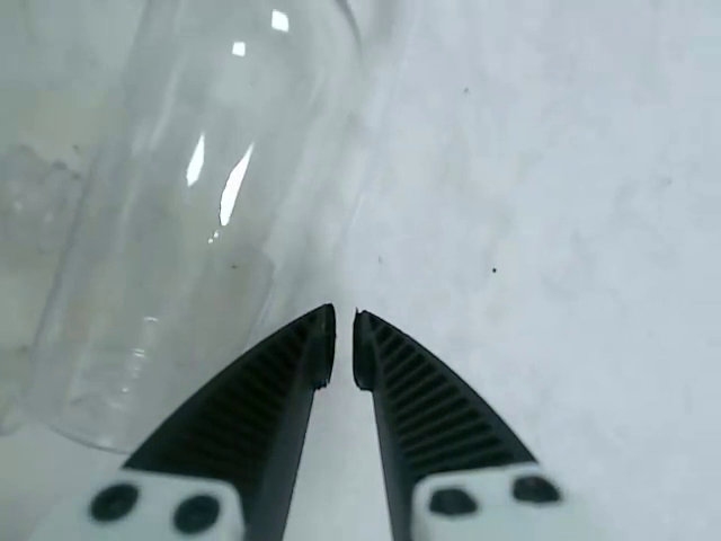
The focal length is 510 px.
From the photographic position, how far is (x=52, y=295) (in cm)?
13.3

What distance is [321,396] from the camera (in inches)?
5.76

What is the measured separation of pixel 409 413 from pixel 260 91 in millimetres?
87

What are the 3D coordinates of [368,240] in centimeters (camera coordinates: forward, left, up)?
(13.9, 0.0, 0.8)

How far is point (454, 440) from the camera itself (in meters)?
0.09

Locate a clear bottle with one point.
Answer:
[192, 224]

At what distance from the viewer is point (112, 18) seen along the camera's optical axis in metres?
0.12

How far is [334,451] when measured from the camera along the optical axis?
14.8 cm

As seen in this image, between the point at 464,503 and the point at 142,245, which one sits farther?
the point at 142,245

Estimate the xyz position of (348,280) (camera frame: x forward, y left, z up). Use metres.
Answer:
(0.140, 0.006, -0.003)

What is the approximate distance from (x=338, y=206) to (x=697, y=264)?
0.11 m

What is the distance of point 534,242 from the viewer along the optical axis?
14.4 cm

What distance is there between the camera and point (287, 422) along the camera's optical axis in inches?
3.84

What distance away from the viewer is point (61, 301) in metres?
0.13

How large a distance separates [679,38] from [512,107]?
5.1cm

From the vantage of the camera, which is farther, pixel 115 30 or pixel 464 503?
pixel 115 30

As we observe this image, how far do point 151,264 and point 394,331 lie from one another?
0.07m

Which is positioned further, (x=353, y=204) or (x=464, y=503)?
(x=353, y=204)
